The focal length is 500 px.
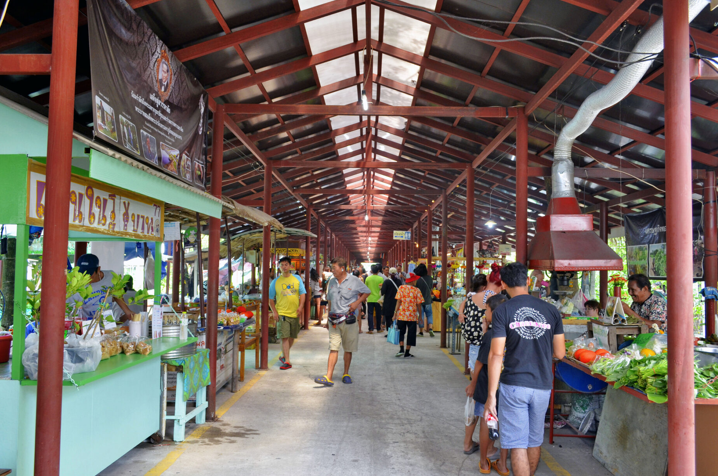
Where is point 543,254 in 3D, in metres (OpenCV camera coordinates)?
(2.34, 0.22, 6.33)

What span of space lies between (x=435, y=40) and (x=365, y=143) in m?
6.07

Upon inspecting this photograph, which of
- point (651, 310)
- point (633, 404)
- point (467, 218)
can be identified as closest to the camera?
point (633, 404)

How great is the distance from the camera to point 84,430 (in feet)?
11.7

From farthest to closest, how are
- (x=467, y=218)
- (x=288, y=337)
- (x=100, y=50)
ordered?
(x=467, y=218) → (x=288, y=337) → (x=100, y=50)

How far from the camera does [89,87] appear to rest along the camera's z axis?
4957 mm

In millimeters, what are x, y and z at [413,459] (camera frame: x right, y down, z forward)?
(513, 2066, 4645)

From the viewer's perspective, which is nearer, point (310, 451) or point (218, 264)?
point (310, 451)

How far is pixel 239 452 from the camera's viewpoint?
4690 mm

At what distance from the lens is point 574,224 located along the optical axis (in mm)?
6481

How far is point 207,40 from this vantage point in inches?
216

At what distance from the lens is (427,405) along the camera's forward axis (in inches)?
256

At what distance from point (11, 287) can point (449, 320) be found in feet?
29.9

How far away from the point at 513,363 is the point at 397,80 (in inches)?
229

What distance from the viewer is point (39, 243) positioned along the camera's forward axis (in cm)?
883

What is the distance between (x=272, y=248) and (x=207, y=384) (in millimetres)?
7849

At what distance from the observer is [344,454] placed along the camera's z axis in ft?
15.4

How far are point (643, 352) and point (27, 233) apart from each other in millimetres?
5007

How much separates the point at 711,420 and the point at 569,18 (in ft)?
13.1

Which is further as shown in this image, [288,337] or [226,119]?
[288,337]

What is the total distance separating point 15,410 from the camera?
333 centimetres

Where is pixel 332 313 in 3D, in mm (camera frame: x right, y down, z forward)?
(-400, 1126, 7366)

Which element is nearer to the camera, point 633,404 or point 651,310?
point 633,404
